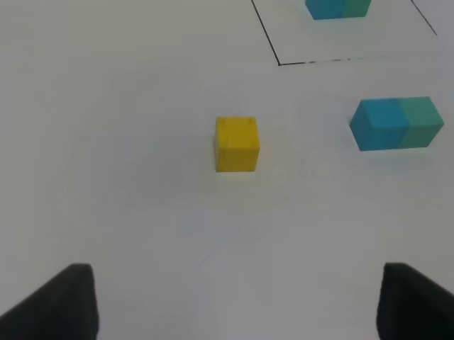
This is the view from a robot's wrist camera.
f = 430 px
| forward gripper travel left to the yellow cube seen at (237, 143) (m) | 0.29 |
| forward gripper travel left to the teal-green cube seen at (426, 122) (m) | 0.33 |
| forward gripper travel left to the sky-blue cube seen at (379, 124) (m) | 0.33 |
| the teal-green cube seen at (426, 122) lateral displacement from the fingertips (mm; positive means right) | 203 |
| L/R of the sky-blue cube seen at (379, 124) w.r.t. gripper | right |
